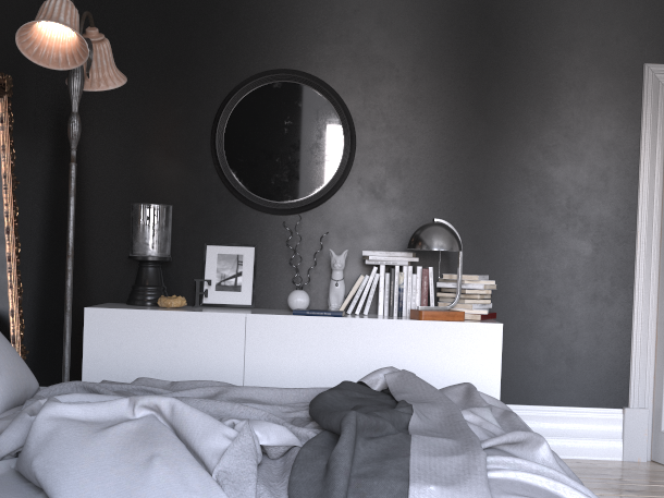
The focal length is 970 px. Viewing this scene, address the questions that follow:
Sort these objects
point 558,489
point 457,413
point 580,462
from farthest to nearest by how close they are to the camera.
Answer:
point 580,462
point 457,413
point 558,489

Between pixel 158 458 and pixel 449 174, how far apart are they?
13.2 ft

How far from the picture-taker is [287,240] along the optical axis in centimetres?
579

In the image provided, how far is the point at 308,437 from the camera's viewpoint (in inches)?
112

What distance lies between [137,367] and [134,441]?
3.03 m

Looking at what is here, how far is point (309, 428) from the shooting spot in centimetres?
288

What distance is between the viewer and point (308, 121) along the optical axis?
6.15 metres

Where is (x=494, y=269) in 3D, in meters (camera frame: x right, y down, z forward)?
(1.04, 0.13, 6.16)

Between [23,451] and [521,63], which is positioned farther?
[521,63]

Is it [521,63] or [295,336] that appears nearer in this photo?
[295,336]

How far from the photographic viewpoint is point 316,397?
337 centimetres

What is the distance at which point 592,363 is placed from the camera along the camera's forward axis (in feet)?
20.2

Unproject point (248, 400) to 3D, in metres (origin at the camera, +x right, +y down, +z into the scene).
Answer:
(-0.30, 0.55, 3.48)

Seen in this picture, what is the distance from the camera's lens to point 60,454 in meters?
2.47

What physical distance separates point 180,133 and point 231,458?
13.1 ft

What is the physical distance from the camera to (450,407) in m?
3.38

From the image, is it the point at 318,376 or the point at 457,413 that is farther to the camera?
the point at 318,376

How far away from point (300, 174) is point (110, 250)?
1.31m

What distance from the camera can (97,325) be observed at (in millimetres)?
5522

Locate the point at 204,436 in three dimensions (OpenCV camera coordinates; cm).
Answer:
(-34, 50, 256)

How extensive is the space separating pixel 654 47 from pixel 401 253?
83.7 inches

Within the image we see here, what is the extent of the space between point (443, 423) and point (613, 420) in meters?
3.30

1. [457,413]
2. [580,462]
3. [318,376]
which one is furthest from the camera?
[580,462]
